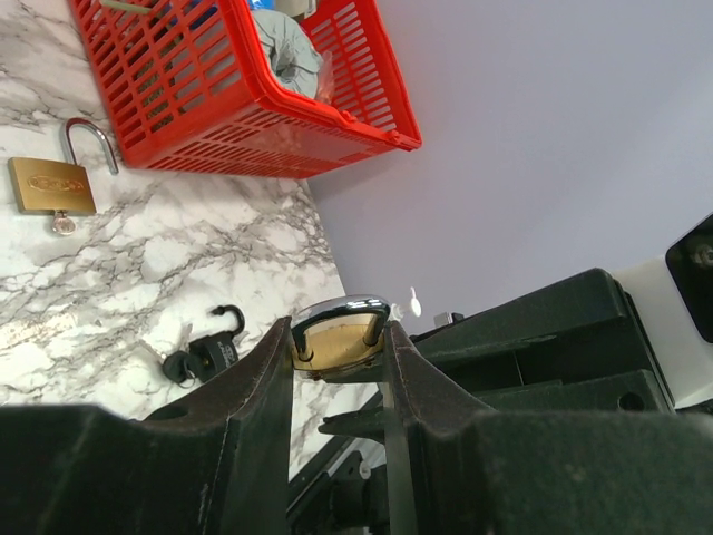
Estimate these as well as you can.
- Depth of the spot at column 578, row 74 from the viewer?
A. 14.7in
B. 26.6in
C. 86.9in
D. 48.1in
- B
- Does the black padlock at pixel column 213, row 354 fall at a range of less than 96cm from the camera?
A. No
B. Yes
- B
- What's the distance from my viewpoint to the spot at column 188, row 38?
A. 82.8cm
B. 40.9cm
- B
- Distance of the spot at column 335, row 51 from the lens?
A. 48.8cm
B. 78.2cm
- B
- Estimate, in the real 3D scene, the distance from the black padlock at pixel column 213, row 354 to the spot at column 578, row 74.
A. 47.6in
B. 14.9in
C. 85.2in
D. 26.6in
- D
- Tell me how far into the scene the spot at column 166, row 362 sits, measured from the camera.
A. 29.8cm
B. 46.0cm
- B
